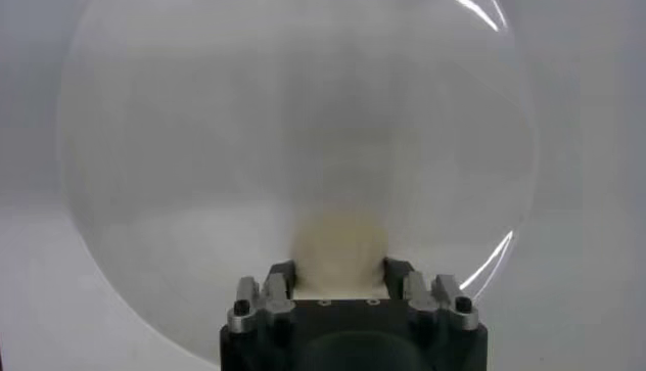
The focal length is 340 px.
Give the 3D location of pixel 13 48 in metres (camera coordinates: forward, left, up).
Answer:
(0.211, 0.192, 0.085)

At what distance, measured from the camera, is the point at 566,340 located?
28.4 cm

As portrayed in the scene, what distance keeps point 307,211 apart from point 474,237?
0.432 feet

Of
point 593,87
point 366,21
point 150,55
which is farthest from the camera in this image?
point 593,87

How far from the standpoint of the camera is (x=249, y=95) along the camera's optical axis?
228 mm

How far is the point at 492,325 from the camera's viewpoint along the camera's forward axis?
0.882ft

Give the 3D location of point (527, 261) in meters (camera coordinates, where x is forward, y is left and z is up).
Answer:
(0.272, -0.168, -0.062)

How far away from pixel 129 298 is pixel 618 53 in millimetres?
417

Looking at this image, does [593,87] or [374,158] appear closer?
[374,158]

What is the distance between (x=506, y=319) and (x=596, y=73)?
0.21m

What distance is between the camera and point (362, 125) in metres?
0.24

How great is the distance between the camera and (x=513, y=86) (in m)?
0.24

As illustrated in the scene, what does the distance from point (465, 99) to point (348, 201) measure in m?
0.11

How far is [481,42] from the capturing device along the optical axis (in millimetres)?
236

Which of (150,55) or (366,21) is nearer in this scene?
(150,55)

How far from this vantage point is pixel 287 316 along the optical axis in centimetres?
14.5

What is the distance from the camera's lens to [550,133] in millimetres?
267

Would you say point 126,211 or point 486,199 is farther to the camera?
point 486,199

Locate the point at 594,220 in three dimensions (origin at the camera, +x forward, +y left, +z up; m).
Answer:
(0.280, -0.230, -0.029)

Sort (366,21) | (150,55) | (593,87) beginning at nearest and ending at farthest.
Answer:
(150,55)
(366,21)
(593,87)

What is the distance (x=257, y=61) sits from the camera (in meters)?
0.23

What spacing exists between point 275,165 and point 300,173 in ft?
0.06

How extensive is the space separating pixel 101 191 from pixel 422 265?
225 millimetres
